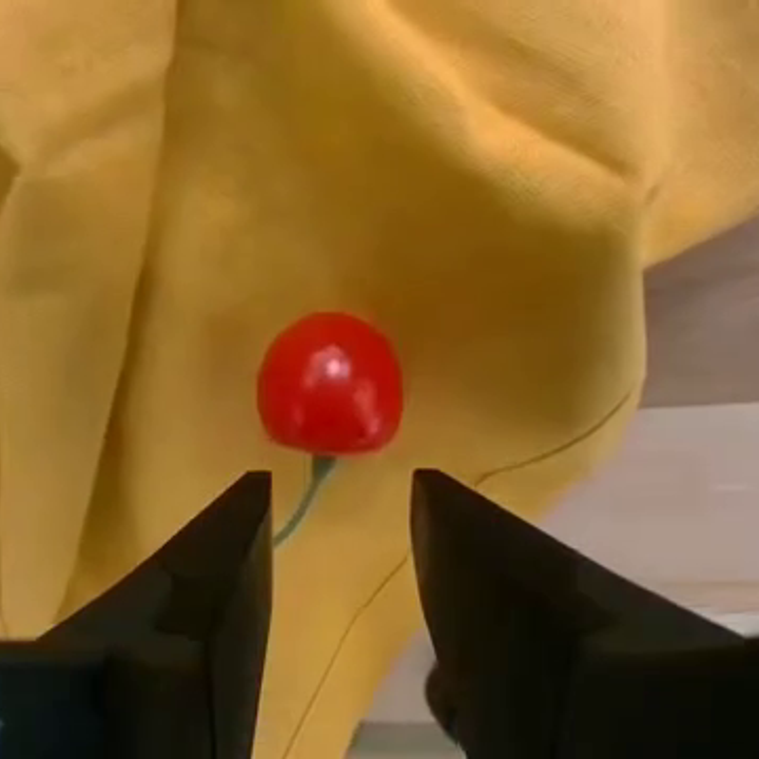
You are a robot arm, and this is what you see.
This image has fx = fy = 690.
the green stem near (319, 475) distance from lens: 5.3 in.
